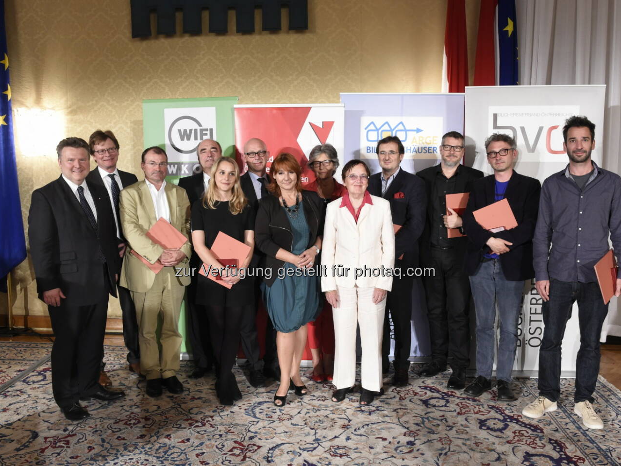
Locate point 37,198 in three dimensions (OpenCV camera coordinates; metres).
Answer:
(-1.57, -0.20, 2.67)

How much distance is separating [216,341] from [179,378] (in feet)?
2.44

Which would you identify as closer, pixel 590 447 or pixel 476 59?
pixel 590 447

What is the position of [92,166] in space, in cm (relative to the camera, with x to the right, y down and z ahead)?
(-236, -72, 502)

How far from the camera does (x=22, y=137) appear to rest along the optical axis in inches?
197

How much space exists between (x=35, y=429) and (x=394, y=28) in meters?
4.47

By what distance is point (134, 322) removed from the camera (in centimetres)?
342

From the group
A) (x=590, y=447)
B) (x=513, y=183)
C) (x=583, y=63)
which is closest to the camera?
(x=590, y=447)

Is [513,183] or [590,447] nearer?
[590,447]

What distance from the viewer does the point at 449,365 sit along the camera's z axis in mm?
3391

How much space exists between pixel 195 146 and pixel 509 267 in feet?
8.32

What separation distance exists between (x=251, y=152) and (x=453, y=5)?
2.64 meters

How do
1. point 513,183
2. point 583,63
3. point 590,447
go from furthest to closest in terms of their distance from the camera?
point 583,63 > point 513,183 > point 590,447

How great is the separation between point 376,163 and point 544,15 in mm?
2231

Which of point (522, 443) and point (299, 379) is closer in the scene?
point (522, 443)

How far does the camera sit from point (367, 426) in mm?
2719

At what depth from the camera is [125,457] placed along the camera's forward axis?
2.44 m

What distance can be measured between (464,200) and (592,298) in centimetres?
99

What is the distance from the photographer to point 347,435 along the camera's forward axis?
103 inches

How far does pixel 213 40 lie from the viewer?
477cm

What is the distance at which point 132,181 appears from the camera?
345 centimetres

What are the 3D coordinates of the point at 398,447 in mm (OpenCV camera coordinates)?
(476, 1159, 2506)

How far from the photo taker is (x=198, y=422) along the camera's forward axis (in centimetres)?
278
